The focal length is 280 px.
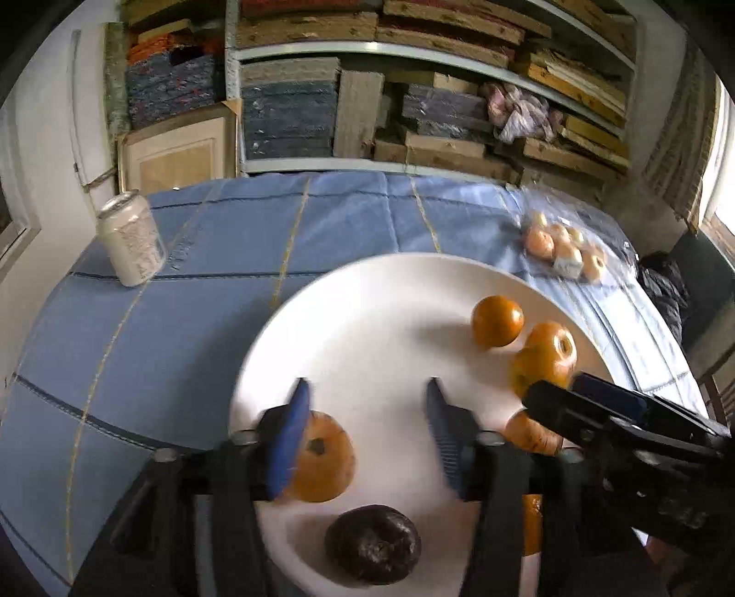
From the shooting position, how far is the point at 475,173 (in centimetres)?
108.5

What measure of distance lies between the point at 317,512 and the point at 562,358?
0.179m

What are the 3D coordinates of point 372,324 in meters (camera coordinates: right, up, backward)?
(0.002, -0.008, -0.203)

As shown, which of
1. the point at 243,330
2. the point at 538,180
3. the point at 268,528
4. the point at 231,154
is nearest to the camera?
the point at 268,528

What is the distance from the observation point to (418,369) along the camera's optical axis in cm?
18.8

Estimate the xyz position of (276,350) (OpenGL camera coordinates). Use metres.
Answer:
(-0.054, -0.022, -0.158)

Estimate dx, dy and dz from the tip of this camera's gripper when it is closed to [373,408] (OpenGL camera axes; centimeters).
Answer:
(0.3, -2.4, -3.6)

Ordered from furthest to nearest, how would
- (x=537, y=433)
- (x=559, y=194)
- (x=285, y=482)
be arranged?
(x=559, y=194), (x=537, y=433), (x=285, y=482)

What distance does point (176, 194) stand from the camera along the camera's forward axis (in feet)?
1.214

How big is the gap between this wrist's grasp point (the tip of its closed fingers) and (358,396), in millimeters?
45

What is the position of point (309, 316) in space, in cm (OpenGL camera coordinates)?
(-3.8, -0.2, -18.0)

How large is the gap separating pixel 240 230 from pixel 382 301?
0.659 feet

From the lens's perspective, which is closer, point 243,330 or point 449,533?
point 449,533

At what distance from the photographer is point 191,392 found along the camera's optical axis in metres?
0.163

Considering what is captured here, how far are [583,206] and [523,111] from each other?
2.936ft

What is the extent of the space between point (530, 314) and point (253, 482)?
0.227 metres

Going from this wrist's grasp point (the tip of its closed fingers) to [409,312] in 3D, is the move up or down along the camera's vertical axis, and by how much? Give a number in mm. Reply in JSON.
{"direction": "up", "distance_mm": 35}

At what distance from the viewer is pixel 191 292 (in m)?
0.226

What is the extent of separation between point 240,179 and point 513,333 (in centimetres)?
45.0

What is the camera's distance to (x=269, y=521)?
9.8cm

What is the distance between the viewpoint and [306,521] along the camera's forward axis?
0.108 m

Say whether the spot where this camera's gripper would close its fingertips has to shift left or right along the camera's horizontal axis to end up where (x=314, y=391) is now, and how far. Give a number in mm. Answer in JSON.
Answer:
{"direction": "left", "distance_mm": 34}

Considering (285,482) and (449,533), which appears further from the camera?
(449,533)

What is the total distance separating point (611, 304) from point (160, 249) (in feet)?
1.792

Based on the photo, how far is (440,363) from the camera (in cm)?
19.2

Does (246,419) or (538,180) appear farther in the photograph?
(538,180)

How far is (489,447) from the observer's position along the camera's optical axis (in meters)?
0.069
